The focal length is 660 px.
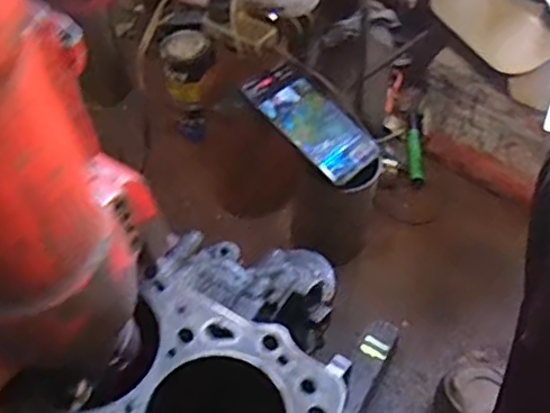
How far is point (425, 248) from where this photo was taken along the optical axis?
2.807ft

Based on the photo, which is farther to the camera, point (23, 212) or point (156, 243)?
point (156, 243)

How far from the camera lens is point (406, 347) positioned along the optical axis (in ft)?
2.621

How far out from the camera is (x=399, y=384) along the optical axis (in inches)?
30.12

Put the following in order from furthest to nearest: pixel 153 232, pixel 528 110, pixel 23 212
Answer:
pixel 528 110, pixel 153 232, pixel 23 212

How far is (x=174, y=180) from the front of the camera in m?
1.024

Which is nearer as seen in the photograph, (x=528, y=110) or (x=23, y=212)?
(x=23, y=212)

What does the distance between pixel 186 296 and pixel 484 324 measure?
45.7 centimetres

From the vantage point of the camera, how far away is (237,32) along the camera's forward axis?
33.98 inches

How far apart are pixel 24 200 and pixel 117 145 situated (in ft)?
2.555

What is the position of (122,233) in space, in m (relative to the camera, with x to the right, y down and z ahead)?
(-0.090, 0.016, 0.394)

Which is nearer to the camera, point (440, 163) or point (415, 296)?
point (415, 296)

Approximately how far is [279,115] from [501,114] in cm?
28.5

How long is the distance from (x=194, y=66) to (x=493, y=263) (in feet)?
1.544

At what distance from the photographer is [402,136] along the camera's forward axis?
97.2 cm

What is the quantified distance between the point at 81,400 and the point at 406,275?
50.7 centimetres

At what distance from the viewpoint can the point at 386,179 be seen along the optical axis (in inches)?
36.49

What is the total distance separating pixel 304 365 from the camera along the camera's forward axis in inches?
17.80

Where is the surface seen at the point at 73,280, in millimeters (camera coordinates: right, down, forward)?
(-103, 38, 343)

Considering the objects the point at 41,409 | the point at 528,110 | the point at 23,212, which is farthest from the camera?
the point at 528,110

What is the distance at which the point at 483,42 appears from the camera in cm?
78.6

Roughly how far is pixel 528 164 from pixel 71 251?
26.36 inches

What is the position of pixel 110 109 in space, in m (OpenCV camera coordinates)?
(-0.255, -0.151, 1.042)
